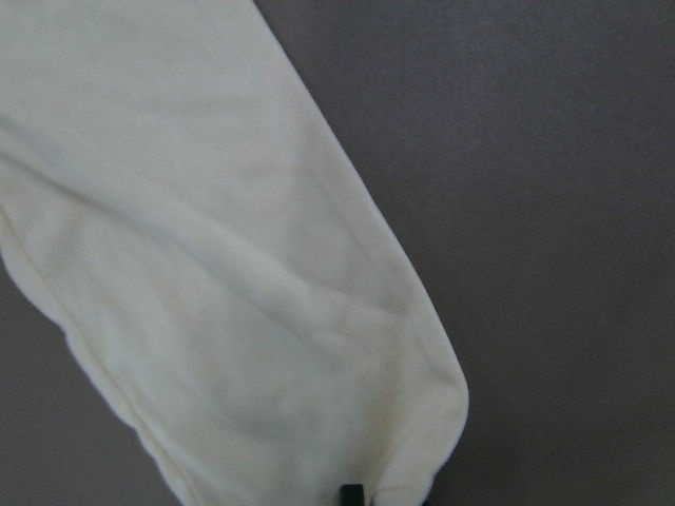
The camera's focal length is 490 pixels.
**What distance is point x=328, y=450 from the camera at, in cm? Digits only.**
15.6

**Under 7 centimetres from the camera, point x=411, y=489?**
No.

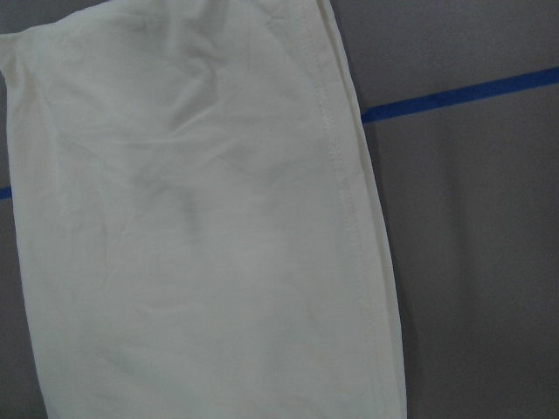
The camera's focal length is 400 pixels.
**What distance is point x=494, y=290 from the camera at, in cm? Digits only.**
26.5

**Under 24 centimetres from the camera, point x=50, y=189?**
No.

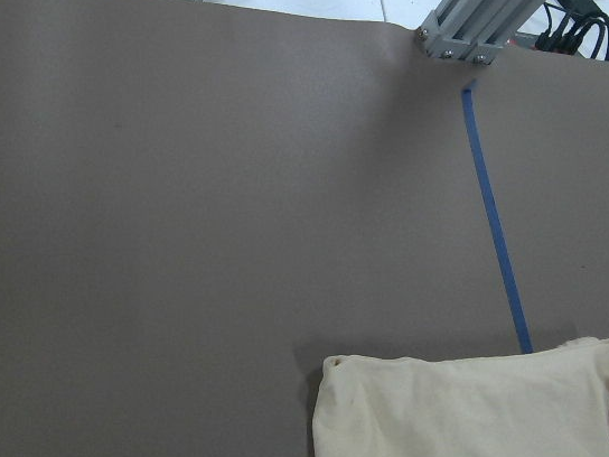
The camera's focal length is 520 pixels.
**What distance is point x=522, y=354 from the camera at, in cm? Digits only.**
36.6

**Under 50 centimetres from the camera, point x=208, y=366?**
Yes.

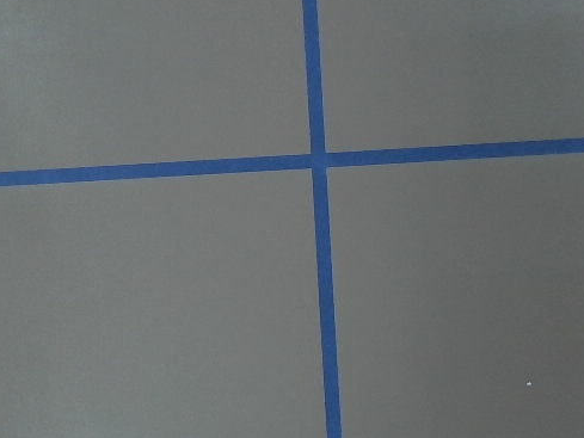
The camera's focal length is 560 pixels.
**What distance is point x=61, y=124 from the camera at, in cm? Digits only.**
37.5

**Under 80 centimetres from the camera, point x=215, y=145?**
Yes.

